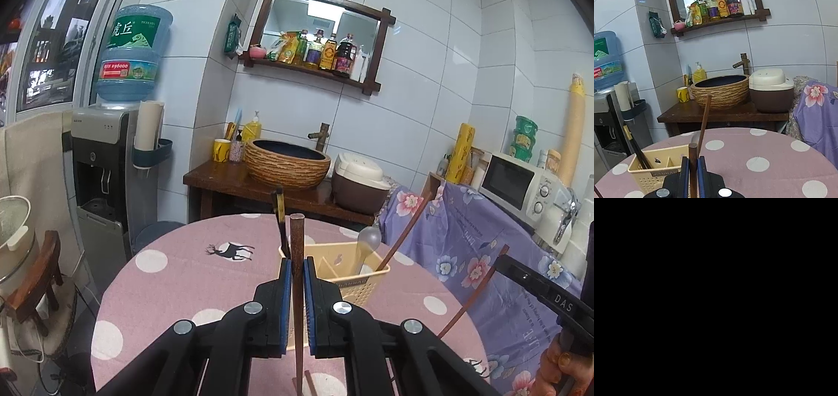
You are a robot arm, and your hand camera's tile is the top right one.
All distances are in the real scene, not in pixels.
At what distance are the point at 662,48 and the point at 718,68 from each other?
0.45m

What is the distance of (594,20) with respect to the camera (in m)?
0.97

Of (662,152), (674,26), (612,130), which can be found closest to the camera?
(662,152)

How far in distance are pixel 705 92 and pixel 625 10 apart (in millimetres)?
809

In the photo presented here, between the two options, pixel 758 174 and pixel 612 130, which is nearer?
pixel 758 174

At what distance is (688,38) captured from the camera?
1260mm

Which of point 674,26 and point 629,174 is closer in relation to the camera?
point 629,174

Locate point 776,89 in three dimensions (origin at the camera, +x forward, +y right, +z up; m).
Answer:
(0.712, 0.280, 0.049)

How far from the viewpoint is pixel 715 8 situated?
1.04 meters

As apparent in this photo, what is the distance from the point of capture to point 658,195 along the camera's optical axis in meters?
0.06

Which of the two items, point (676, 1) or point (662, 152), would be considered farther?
point (676, 1)

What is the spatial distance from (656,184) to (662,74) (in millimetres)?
944

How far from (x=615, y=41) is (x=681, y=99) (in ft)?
2.21

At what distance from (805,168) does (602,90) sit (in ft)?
3.85

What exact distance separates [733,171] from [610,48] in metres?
1.01

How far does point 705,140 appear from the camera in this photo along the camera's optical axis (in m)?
0.63

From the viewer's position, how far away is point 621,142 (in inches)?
35.11

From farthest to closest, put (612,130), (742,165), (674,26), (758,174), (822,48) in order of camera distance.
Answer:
(674,26)
(822,48)
(612,130)
(742,165)
(758,174)

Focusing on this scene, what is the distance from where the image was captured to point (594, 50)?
0.77 m

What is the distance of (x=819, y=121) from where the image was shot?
0.66m

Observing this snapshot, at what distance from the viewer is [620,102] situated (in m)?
0.85

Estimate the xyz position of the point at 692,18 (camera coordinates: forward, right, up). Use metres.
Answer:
(1.108, -0.157, 0.613)

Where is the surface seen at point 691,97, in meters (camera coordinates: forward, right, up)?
(1.258, -0.193, 0.013)
